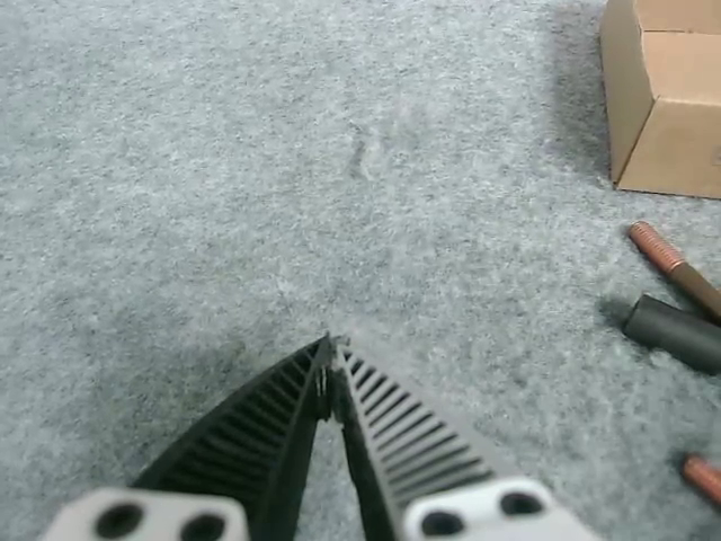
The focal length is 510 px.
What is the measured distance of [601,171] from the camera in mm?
259

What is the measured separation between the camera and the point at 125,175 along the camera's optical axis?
29.4 cm

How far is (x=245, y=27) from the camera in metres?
0.39

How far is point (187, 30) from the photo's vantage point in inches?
15.36

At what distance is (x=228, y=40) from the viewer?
376 millimetres

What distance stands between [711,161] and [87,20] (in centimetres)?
45.3

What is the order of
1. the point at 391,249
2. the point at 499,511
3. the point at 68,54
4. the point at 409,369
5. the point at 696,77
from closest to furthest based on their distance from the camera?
the point at 499,511
the point at 409,369
the point at 391,249
the point at 696,77
the point at 68,54

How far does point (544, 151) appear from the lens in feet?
0.89

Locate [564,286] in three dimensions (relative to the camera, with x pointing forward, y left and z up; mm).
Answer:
(219, -88, -7)

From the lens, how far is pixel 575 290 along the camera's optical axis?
0.714ft

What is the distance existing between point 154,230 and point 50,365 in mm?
81

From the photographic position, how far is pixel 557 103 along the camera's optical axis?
295 millimetres

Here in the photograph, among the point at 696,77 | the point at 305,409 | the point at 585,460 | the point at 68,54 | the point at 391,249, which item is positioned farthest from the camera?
the point at 68,54

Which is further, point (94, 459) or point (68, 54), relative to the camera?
point (68, 54)

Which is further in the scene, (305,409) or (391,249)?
(391,249)

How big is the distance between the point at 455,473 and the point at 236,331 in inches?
6.15

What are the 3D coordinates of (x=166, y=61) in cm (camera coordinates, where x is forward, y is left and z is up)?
(36.7, 14.0, 15.0)

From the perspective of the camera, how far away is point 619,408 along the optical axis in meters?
0.18

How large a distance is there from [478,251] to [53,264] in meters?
0.21

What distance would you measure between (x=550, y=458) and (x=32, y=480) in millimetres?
191

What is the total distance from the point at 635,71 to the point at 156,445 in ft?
0.88

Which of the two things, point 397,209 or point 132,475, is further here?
point 397,209

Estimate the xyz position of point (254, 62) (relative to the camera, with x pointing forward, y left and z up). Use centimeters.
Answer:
(35.5, 7.4, 14.5)
